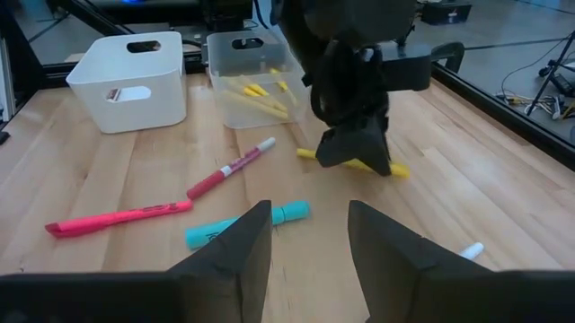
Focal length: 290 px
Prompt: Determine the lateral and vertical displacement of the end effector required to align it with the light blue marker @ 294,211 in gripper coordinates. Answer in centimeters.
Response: Left by 0.2cm; down by 8.8cm

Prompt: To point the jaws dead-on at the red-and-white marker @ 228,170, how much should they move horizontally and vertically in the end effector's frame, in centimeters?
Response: Left by 7.6cm; down by 7.1cm

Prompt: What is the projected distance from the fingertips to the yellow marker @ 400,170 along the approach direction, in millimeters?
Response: Around 220mm

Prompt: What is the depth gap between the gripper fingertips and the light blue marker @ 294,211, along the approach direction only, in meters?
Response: Around 0.155m

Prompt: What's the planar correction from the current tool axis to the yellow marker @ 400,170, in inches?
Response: Right by 4.9in; down by 2.8in

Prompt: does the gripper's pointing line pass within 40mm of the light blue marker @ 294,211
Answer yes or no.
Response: No

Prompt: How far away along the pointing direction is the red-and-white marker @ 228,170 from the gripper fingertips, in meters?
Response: Around 0.220m

